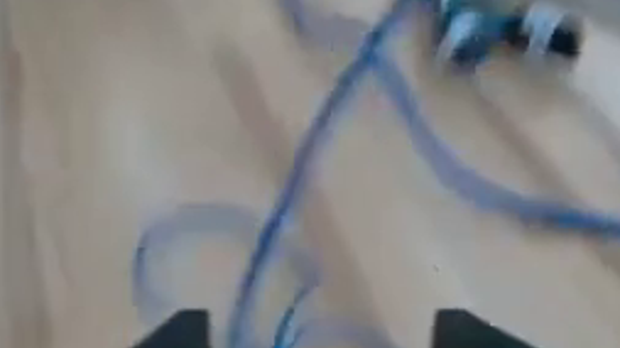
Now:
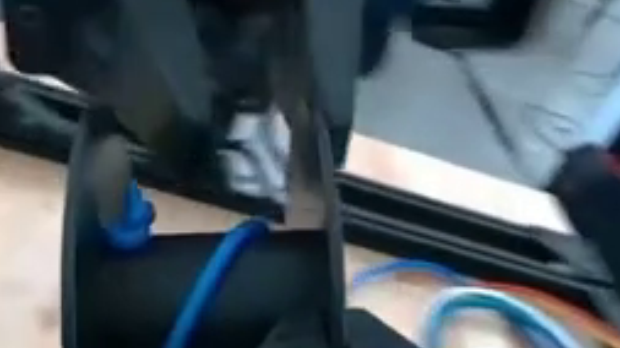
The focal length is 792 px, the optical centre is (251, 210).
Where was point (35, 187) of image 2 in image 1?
out of view
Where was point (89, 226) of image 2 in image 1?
moved
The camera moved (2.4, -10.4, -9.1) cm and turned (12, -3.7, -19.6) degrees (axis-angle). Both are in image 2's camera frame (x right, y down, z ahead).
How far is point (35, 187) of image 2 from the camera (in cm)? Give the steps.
Same point in image 1: out of view, so can't triangulate
Estimated depth: about 55.3 cm
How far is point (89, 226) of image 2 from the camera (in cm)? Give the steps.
Same point in image 1: it moved, so can't triangulate
Estimated depth: about 12.4 cm
